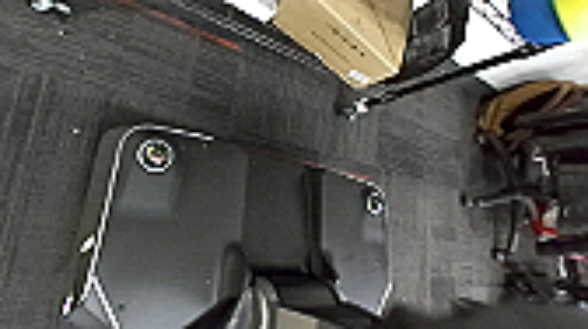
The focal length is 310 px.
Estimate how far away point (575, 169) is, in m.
1.235
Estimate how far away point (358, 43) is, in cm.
74.5
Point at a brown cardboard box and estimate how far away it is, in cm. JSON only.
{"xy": [351, 33], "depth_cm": 72.2}
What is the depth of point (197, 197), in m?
0.554
